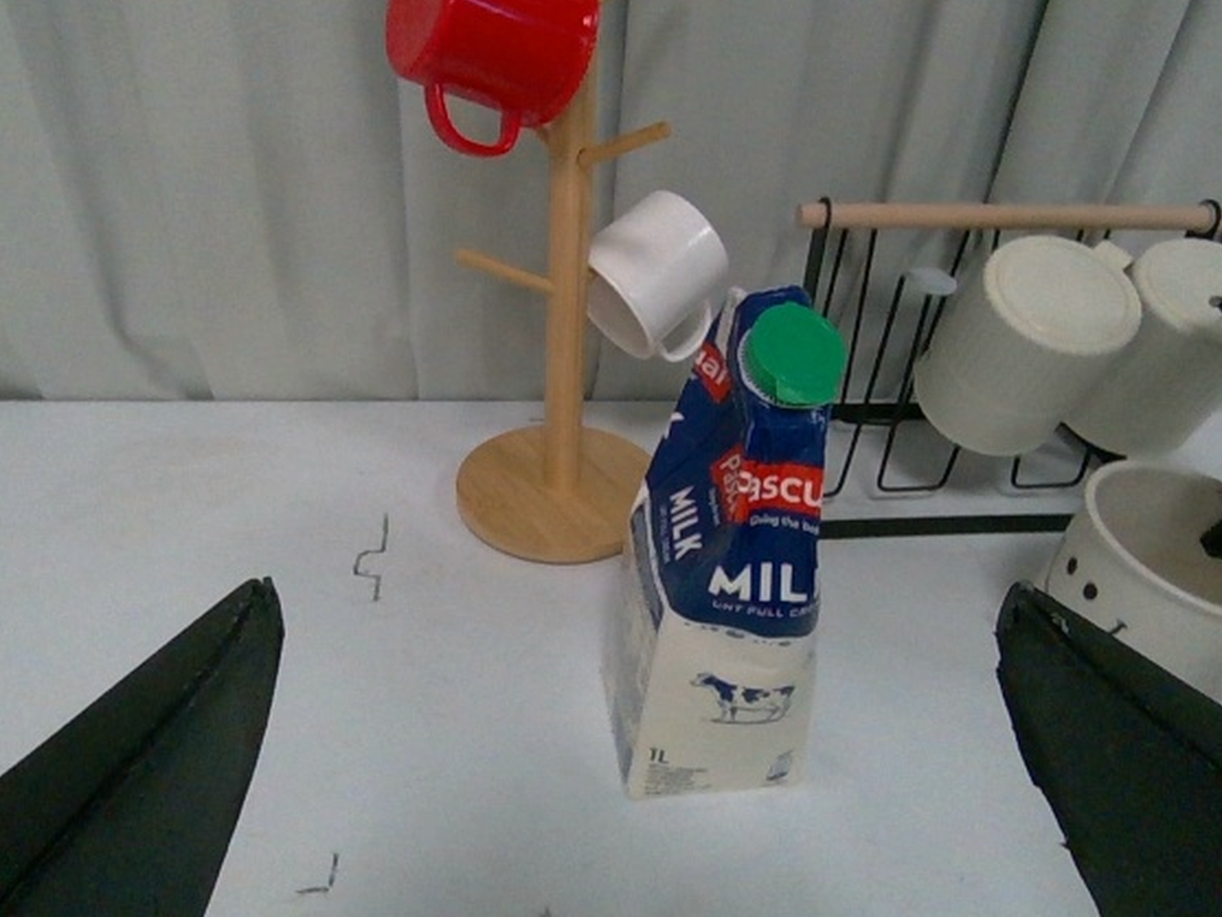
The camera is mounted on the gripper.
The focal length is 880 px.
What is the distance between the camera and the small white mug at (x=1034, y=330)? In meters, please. 0.416 meters
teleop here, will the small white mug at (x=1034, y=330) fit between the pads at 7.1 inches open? yes
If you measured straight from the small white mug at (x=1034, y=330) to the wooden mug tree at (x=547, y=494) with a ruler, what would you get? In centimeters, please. 27.1 centimeters
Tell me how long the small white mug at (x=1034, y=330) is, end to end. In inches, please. 4.9 inches
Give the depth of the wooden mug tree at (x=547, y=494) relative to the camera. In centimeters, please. 52.2 centimeters
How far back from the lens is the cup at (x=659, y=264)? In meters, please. 0.462 meters
